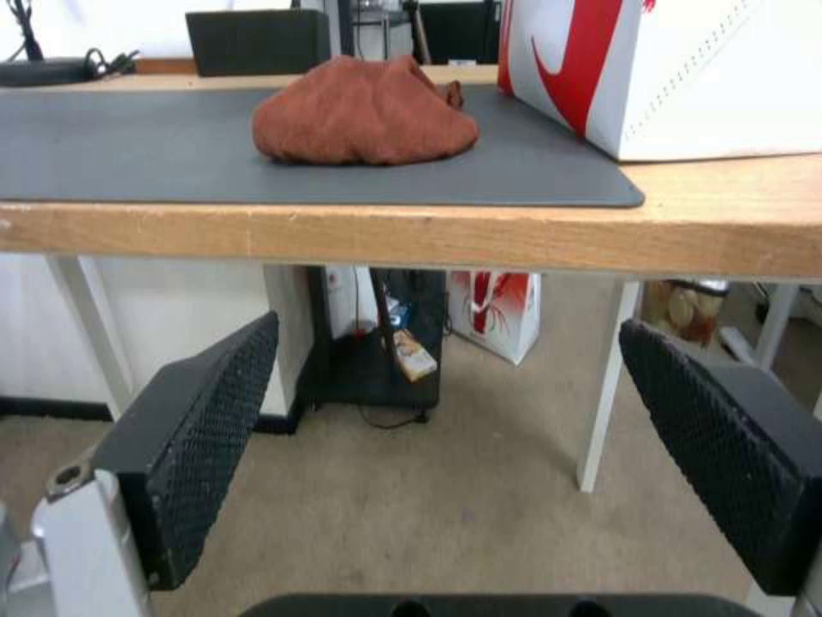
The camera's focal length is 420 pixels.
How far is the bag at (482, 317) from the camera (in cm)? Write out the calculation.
True size: about 30.3 cm
Edge pixels: (449, 317), (539, 317)
Size in the image = 539 - 449 = 90 px
Distance = focal length * true size / size in the image = 420 * 30.3 / 90 = 141.4 cm
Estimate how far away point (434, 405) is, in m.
1.16
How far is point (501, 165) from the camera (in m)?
0.27
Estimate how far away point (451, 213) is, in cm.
21.7
